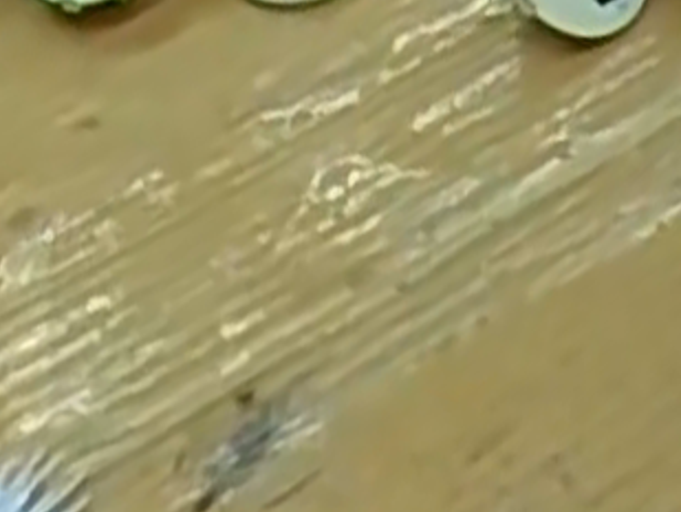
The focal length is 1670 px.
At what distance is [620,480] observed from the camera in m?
0.34

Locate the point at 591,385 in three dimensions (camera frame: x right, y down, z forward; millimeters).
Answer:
(53, 28, 354)

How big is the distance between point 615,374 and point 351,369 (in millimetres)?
57

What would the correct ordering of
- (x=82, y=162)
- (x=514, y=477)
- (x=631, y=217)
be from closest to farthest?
1. (x=514, y=477)
2. (x=631, y=217)
3. (x=82, y=162)

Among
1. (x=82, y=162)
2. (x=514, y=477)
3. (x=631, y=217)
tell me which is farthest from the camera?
(x=82, y=162)

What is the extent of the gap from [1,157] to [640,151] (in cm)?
15.9

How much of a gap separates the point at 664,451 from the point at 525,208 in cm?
7.2

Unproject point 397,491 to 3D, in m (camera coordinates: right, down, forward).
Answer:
(0.012, 0.048, 0.347)

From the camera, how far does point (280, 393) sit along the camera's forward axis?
1.198 feet

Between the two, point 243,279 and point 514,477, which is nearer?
point 514,477

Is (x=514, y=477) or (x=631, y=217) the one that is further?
(x=631, y=217)

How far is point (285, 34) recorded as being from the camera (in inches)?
17.43

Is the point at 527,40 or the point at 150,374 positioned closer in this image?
the point at 150,374

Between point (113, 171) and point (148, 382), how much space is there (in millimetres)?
70

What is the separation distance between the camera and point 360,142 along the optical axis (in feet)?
1.33

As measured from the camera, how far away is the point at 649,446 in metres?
0.34

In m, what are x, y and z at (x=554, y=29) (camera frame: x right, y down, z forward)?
(0.053, -0.057, 0.415)

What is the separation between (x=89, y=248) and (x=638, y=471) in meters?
0.14

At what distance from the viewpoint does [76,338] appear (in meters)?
0.38

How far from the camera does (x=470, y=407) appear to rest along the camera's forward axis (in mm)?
355

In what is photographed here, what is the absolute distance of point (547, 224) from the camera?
0.38 m

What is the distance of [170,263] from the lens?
39.2 cm

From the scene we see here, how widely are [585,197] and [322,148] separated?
0.07 m
